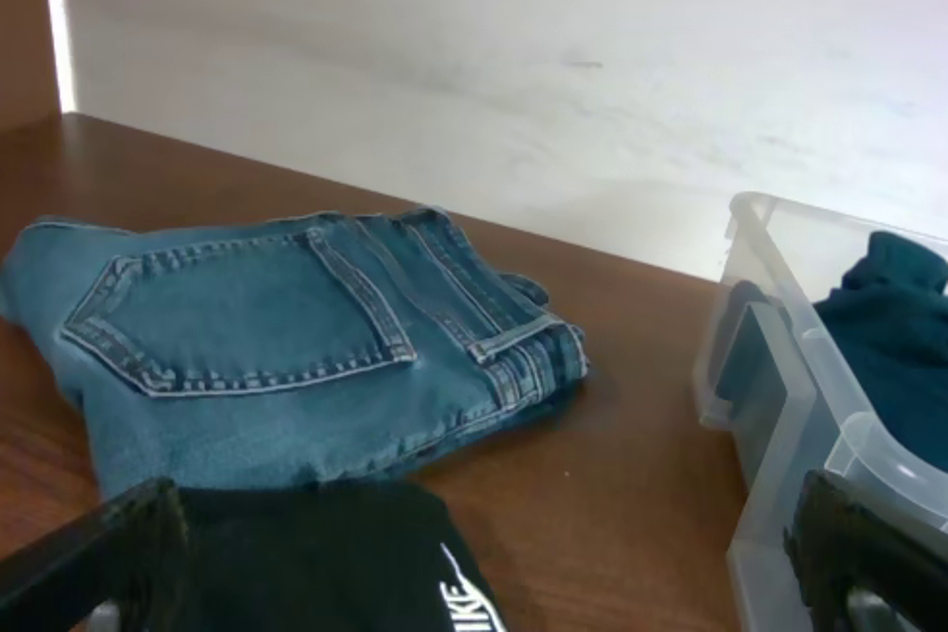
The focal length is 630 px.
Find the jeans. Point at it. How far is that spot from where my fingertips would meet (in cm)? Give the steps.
Where the fingertips would meet: at (490, 507), depth ≈ 9.5 cm
Jeans: at (286, 352), depth ≈ 31.0 cm
Ahead = object depth − fingertip depth = 31.0 − 9.5 = 21.5 cm
Right of the fingertips ≈ -10.3 cm
Down from the fingertips ≈ -0.1 cm
Distance = √(ahead² + right² + down²) = √(21.5² + (-10.3)² + (-0.1)²) = 23.8 cm
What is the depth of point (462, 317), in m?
0.377
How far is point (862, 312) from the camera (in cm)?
34.8
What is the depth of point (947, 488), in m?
0.189
